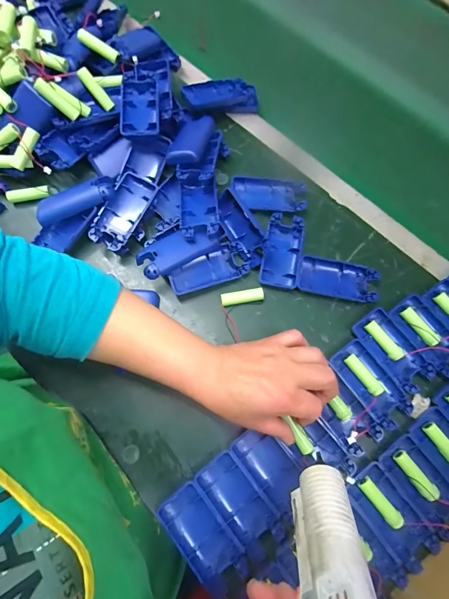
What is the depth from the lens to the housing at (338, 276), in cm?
39.3
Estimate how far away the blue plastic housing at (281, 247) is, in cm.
39.4
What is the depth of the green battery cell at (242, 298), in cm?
38.2
